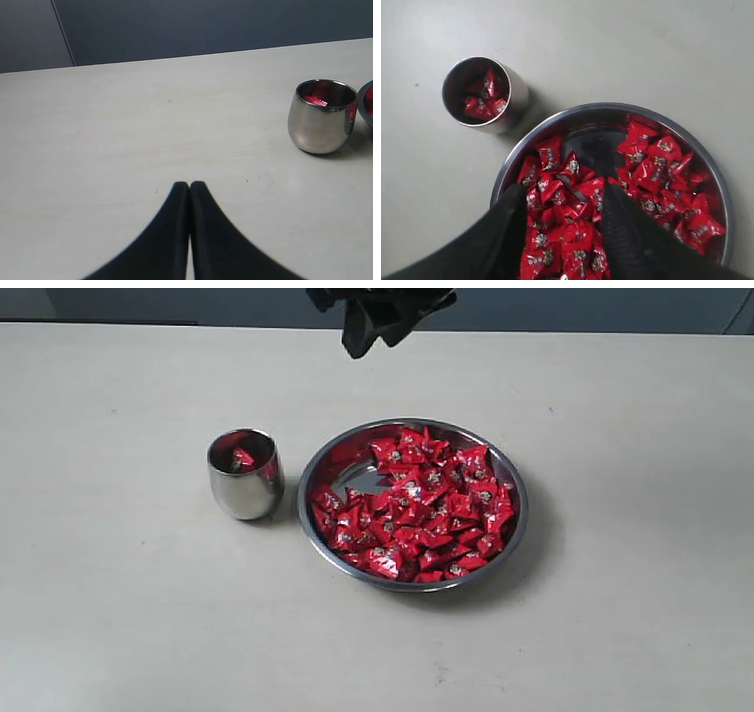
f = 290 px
[request] What is the distance between the camera and the candies located at column 649, row 168? (Unit: centimetres) Return JSON.
[reply] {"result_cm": 28.0}
[request] Does the spot at column 442, row 70 lie farther from the camera than the spot at column 684, row 207? Return JSON.
[reply] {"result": true}
[request] Need depth of the cup located at column 516, row 93 from the camera. (Unit: centimetres) Return JSON.
[reply] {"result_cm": 27.1}
[request] Of the spot at column 438, row 103 and the spot at column 665, row 144, which has the smaller depth? Return JSON.
[reply] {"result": "spot at column 665, row 144"}
[request] How far is the bowl located at column 614, row 108 from where the picture was taken? (Unit: centimetres) Return JSON.
[reply] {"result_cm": 28.2}
